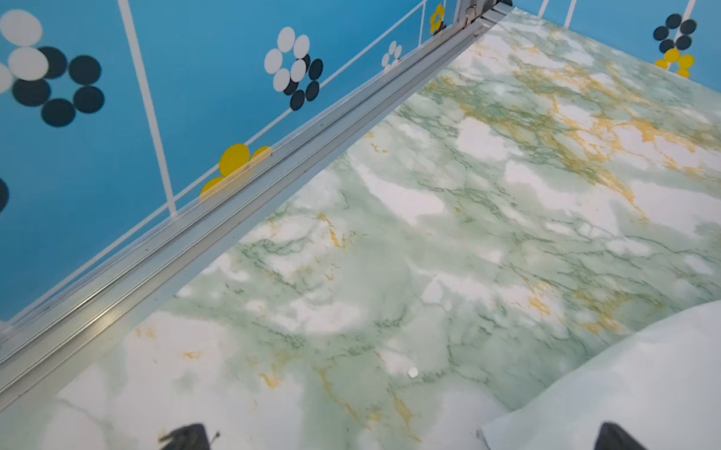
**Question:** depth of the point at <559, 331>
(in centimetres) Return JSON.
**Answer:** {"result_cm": 20.6}

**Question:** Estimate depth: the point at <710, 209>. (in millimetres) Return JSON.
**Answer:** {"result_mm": 266}

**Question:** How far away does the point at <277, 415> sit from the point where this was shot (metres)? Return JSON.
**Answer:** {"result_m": 0.179}

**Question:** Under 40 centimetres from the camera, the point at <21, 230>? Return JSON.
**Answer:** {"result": true}

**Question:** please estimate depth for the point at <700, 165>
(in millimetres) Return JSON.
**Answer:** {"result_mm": 295}

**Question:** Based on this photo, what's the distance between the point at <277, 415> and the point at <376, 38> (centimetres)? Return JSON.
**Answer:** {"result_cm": 32.6}

